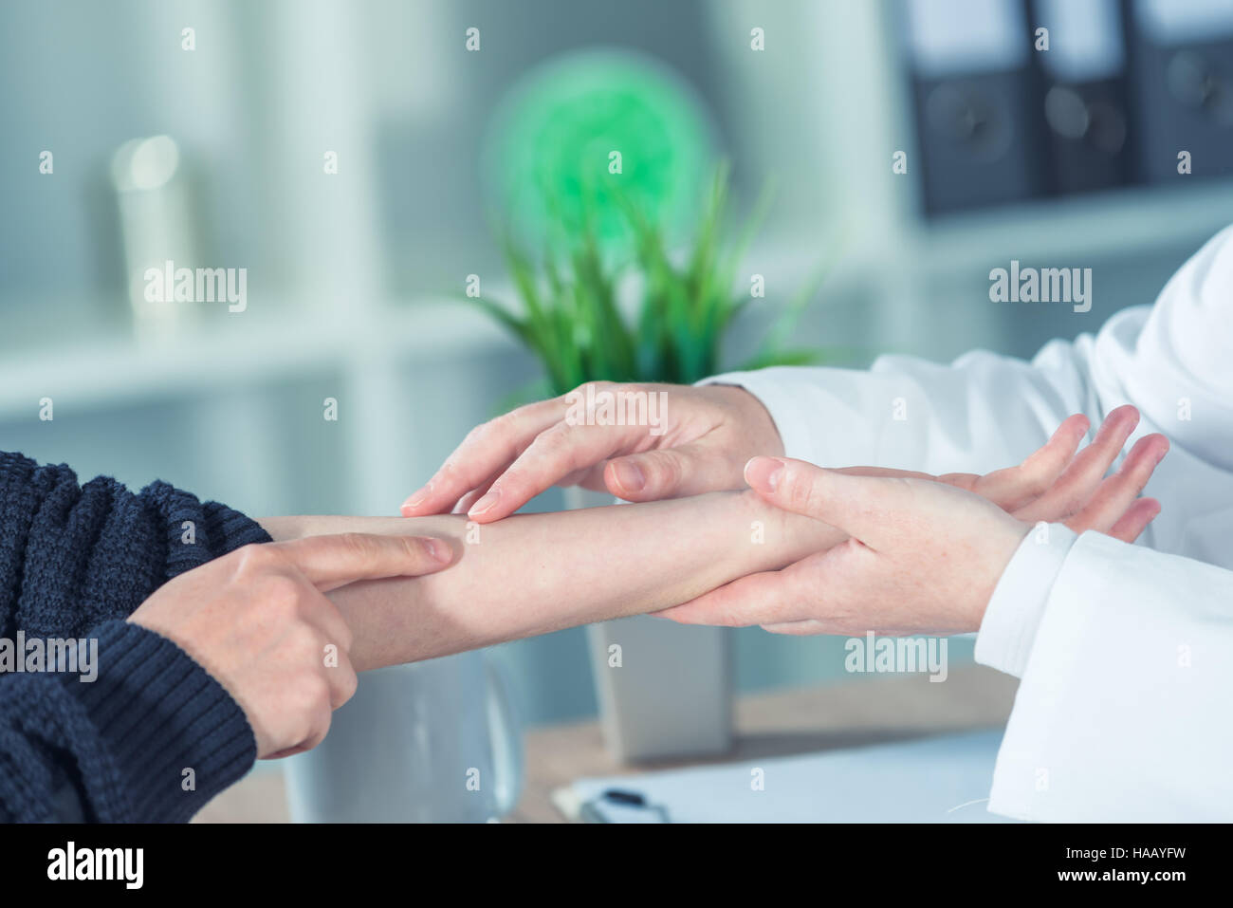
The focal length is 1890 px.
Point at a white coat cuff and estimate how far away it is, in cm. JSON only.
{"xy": [1022, 599], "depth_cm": 86.1}
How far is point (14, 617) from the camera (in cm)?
84.8
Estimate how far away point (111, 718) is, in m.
0.725
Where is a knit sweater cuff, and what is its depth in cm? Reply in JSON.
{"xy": [164, 724], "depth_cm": 73.8}
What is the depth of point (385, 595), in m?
0.911
